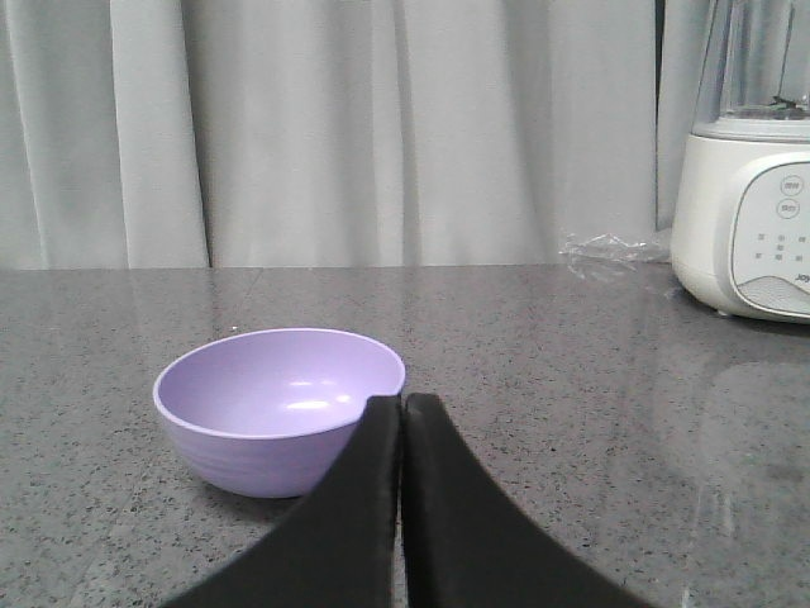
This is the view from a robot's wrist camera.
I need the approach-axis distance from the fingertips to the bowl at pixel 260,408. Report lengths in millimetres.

231 mm

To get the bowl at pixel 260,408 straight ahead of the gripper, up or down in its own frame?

down

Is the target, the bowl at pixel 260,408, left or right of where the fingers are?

left

